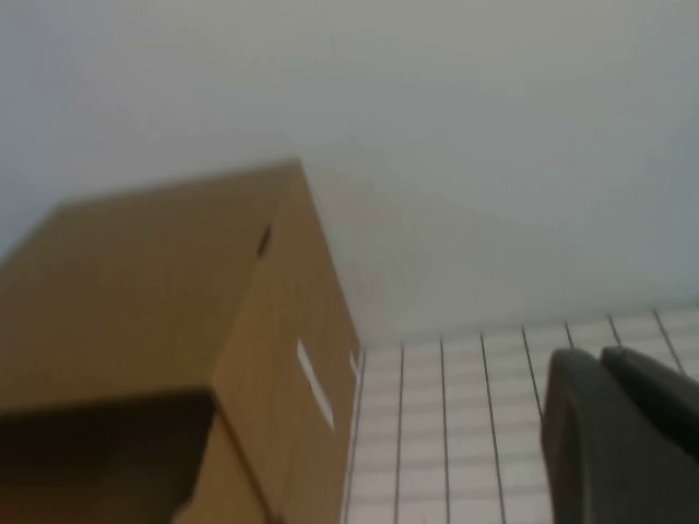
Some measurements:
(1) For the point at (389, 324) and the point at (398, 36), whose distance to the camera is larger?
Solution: The point at (389, 324)
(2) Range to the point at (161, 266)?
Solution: Roughly 53.9 cm
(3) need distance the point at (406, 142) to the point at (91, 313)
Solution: Roughly 33.7 cm
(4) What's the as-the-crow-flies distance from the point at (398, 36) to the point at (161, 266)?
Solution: Roughly 29.3 cm
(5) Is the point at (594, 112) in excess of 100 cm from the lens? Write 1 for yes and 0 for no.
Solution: 0
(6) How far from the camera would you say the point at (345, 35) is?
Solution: Roughly 60.1 cm
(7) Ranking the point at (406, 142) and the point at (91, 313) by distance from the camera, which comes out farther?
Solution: The point at (406, 142)
